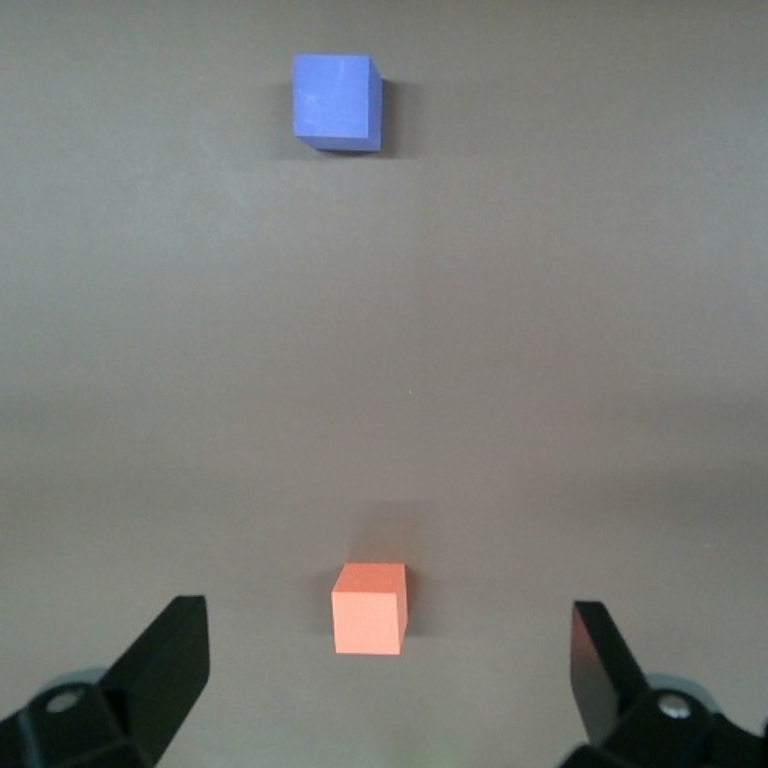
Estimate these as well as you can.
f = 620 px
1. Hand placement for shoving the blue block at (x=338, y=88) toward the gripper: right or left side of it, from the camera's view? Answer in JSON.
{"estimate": "left"}
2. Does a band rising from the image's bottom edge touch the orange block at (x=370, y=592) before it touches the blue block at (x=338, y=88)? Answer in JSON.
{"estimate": "yes"}
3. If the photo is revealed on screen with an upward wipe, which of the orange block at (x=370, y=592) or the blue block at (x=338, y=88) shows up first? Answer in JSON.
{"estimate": "the orange block"}
